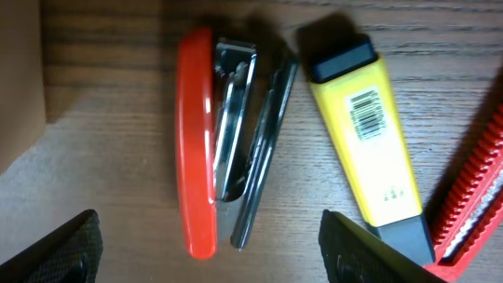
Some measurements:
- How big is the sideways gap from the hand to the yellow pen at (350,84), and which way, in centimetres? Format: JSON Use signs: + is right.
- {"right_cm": 4.8}
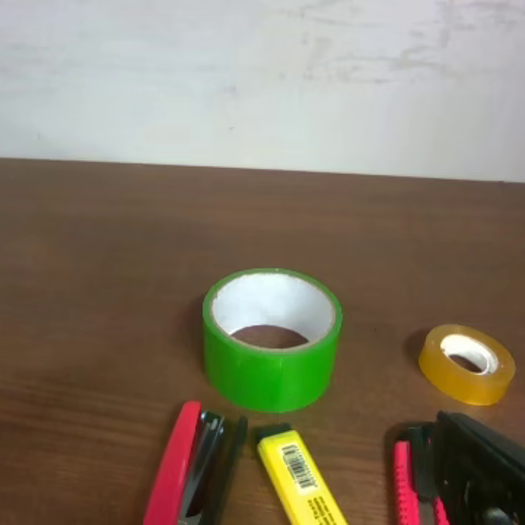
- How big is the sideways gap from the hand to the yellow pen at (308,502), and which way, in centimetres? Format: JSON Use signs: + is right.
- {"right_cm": 4.9}
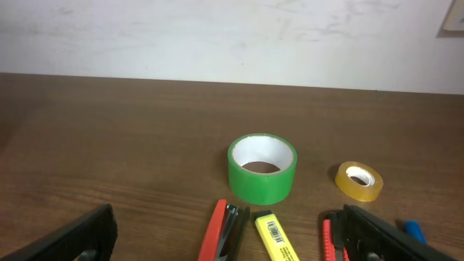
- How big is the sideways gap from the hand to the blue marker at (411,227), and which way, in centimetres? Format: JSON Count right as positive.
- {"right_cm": 19.7}
